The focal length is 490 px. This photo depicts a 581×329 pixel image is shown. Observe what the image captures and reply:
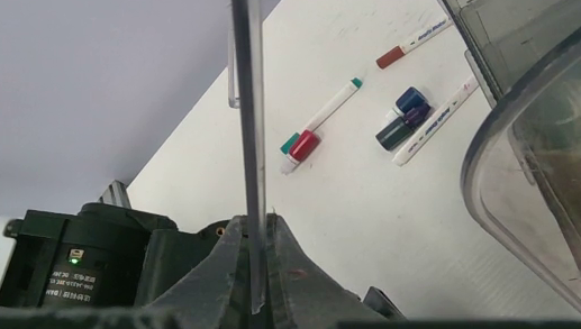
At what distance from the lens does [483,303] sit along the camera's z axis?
385 millimetres

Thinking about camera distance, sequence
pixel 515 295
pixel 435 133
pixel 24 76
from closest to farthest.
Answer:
pixel 515 295, pixel 435 133, pixel 24 76

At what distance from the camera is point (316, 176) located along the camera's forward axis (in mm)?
550

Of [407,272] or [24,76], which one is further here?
[24,76]

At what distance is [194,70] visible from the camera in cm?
79.1

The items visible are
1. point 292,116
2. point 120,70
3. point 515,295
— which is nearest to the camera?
point 515,295

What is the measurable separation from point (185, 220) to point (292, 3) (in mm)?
358

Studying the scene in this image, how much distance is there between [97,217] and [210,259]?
204 mm

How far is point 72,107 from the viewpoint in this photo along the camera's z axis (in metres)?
0.738

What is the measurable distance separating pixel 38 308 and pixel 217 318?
0.229 m

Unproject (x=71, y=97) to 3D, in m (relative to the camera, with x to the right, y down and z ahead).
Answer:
(-0.338, -0.104, 0.728)

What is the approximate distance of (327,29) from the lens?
65.3 cm

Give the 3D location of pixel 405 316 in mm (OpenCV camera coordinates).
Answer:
(97, 129, 418)

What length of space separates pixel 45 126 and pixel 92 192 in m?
0.153

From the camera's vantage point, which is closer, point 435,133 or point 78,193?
point 435,133

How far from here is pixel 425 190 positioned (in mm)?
459

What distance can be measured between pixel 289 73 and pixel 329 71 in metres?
0.073

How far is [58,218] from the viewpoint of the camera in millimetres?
272

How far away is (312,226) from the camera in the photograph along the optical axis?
0.522 meters

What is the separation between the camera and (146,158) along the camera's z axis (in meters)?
0.849

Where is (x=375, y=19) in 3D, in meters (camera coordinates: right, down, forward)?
(0.103, -0.177, 0.600)

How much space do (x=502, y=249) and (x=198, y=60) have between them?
55.7 cm

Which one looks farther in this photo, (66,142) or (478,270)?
(66,142)
